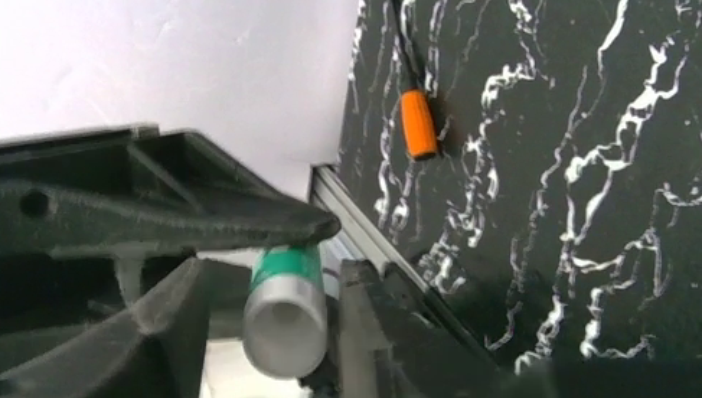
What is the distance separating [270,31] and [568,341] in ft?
1.526

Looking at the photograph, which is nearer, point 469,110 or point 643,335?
point 643,335

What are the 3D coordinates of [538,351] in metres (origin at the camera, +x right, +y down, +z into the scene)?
(0.144, 0.118, 0.495)

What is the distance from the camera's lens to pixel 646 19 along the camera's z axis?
38.4cm

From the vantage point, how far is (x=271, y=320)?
0.138 metres

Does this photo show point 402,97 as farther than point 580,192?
Yes

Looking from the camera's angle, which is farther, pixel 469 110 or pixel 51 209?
pixel 469 110

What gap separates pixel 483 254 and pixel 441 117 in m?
0.131

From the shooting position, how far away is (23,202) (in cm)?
16.0

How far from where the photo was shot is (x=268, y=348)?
0.456 feet

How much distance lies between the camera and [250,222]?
16.6cm

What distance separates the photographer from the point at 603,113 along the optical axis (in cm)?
41.8

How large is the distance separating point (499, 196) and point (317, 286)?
1.289 ft

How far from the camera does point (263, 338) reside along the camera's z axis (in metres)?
0.138

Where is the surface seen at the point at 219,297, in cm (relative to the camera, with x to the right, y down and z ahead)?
(-3.8, 2.9, 17.9)

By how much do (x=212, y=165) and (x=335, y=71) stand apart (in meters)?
0.574

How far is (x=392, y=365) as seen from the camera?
0.269ft

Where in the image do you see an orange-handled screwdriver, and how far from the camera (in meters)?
(417, 120), 0.580 meters
